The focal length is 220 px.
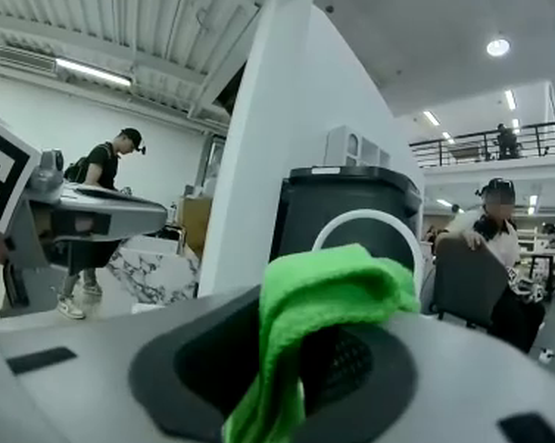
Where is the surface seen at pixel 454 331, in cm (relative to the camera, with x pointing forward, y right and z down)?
(6.0, 5.7, 3.9)

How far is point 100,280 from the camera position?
2.965 ft

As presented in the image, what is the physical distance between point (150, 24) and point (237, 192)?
242.7cm

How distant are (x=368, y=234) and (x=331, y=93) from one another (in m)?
2.127

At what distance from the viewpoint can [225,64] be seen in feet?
6.596

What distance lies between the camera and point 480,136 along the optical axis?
12.799 ft

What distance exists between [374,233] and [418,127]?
19.974 ft

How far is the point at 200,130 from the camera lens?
3.647 metres

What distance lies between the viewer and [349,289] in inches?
3.09

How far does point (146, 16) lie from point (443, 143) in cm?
647.1

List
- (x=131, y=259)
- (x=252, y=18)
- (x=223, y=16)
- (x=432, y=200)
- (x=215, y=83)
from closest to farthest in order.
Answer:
(x=131, y=259), (x=252, y=18), (x=223, y=16), (x=215, y=83), (x=432, y=200)

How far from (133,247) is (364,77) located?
10.927 feet

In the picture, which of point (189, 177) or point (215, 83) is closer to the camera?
point (215, 83)

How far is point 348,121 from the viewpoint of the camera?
7.840ft

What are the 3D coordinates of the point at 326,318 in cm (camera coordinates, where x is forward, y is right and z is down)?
(7.4, 1.6, 3.3)

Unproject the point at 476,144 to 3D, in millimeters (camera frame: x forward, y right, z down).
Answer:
(3982, 4759, -1629)

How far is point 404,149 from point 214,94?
309.5 centimetres

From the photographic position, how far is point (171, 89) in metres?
3.004

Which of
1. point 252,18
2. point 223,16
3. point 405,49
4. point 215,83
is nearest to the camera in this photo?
point 252,18

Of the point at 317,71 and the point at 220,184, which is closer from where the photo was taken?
the point at 220,184

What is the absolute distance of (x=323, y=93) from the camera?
215.2cm

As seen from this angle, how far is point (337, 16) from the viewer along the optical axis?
10.527 ft

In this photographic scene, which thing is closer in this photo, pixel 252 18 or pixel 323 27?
pixel 252 18
